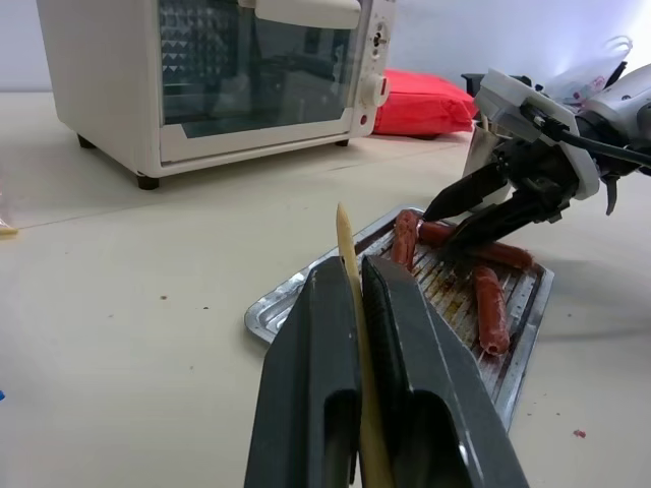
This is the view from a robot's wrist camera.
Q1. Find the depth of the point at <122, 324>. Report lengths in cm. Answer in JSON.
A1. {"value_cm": 21.4}

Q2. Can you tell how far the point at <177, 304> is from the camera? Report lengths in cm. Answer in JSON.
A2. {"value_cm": 23.3}

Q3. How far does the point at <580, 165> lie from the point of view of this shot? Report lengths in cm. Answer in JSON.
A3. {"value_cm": 27.8}

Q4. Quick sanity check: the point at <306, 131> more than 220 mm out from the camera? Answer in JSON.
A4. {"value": true}

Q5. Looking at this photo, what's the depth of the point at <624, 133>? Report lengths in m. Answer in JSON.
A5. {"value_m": 0.290}

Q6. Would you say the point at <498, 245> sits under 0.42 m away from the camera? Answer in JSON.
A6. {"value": true}

